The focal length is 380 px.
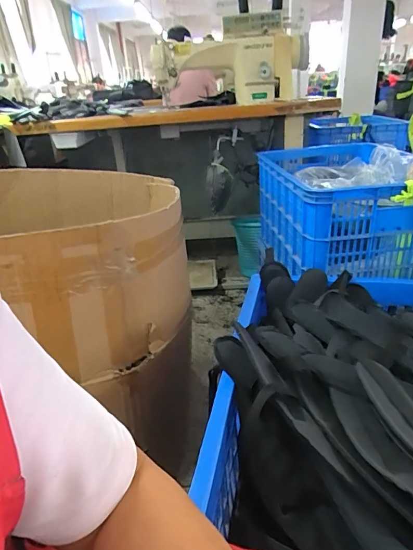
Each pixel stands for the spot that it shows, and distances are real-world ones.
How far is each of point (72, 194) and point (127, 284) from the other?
0.517 meters

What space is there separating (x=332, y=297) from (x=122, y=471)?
59.1cm

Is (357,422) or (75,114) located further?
(75,114)

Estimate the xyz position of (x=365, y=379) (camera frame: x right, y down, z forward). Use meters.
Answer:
(0.245, 0.161, 0.589)

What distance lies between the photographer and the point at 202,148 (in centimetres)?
171.7

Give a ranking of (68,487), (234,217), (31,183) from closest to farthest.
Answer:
(68,487)
(31,183)
(234,217)

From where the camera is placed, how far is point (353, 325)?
2.331ft

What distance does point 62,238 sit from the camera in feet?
1.896

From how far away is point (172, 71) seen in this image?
1.391 meters

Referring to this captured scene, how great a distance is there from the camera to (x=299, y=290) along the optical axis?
2.761 feet

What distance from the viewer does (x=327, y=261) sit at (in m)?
0.961

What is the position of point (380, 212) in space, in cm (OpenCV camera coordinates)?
(39.9, -14.3, 87.7)

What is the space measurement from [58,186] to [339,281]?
76.9cm

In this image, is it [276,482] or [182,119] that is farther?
[182,119]

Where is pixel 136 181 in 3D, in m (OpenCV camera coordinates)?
(-0.191, -0.257, 1.045)

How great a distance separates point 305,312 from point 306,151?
73.9 centimetres

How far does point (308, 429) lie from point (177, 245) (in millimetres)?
429

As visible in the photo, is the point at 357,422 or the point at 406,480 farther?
the point at 357,422

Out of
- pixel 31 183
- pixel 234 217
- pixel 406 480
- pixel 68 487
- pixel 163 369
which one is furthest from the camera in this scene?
pixel 234 217

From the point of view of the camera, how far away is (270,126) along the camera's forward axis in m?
1.418

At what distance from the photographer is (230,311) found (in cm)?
153.6

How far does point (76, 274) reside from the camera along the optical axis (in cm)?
59.0

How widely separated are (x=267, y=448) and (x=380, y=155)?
891mm
